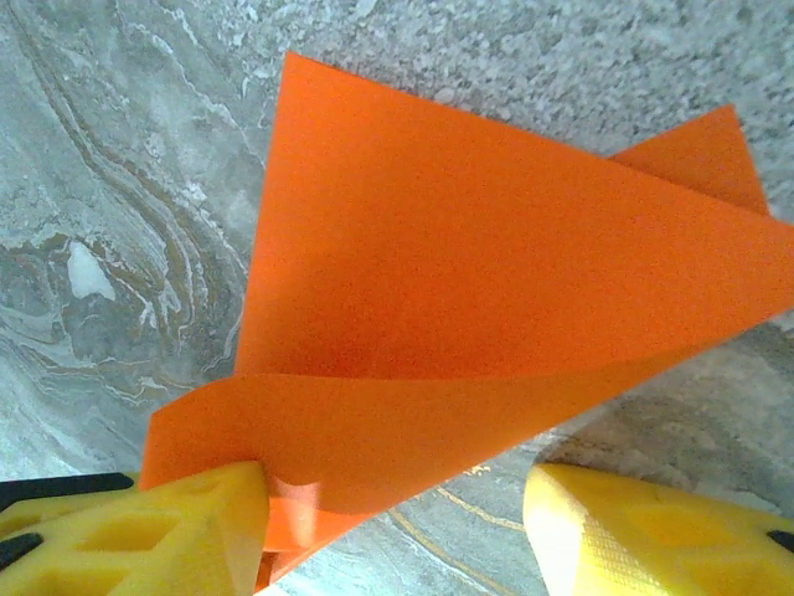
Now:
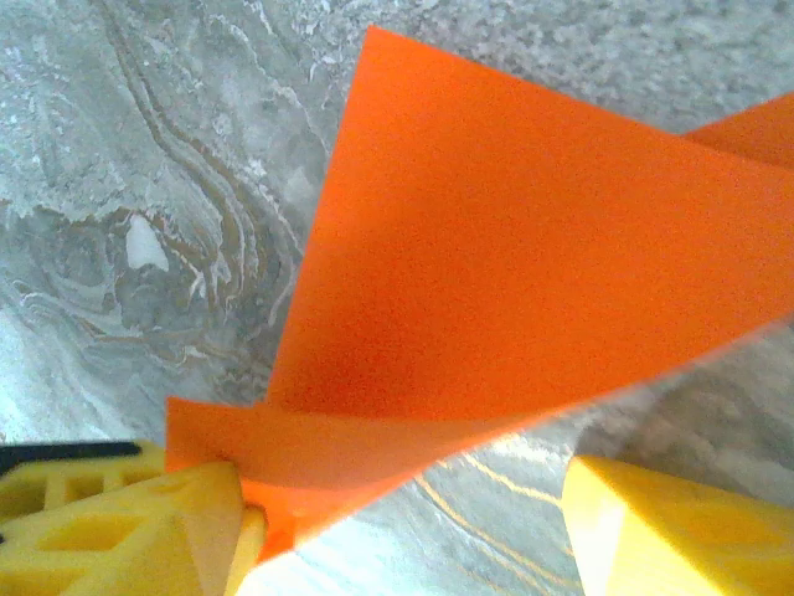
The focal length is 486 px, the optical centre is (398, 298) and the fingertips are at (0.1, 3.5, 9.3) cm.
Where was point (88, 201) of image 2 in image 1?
[23, 227]
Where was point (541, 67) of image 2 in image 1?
[489, 81]
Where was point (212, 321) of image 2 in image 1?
[166, 352]
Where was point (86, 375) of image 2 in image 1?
[42, 406]
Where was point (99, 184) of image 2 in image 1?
[32, 209]
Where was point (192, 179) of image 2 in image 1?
[130, 204]
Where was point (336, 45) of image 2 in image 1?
[268, 57]
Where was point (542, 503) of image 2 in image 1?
[517, 533]
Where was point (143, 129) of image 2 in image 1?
[71, 150]
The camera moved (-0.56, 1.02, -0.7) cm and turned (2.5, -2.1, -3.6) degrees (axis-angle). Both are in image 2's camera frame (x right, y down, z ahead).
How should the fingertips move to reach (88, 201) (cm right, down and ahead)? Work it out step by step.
In image 1: (23, 227)
Lens distortion: small
With the camera's turn undone = (23, 227) rotated by (-2.5, 2.1, 3.6) degrees = (57, 228)
Shift in x = 57 - 88 = -31 px
Pixels from centre = 57 - 398 = -341 px
Depth = (focal length * move right - pixels from centre * move ahead) / shift = (486 * (-0.56) - (-341) * (-0.7)) / (-31) = (-272.16 - 238.7) / (-31) = -510.86 / (-31) = 16.5 cm
Right of the camera ≈ -10.7 cm
Down from the camera ≈ -3.3 cm
From the fingertips = (right, down, depth) - fingertips = (-10.7, -3.3, 16.5) - (0.1, 3.5, 9.3) = (-10.8, -6.8, 7.2) cm
Between the fingers? no
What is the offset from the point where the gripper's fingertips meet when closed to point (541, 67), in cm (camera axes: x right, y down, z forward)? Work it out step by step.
In image 1: (489, 81)
Lens distortion: small
With the camera's turn undone = (489, 81) rotated by (-2.5, 2.1, 3.6) degrees = (518, 111)
Shift in y = 111 - 67 = 44 px
Pixels from centre = 111 - 298 = -187 px
Depth = (focal length * move down - pixels from centre * move ahead) / shift = (486 * 1.02 - (-187) * (-0.7)) / 44 = (495.72 - 130.9) / 44 = 364.82 / 44 = 8.3 cm
Right of the camera = (x - centre x) * depth / focal length = (541 - 398) * 8.3 / 486 = 2.4 cm
Down from the camera = (y - centre y) * depth / focal length = (67 - 298) * 8.3 / 486 = -3.9 cm
From the fingertips = (right, down, depth) - fingertips = (2.4, -3.9, 8.3) - (0.1, 3.5, 9.3) = (2.3, -7.4, -1.0) cm
Between the fingers? no
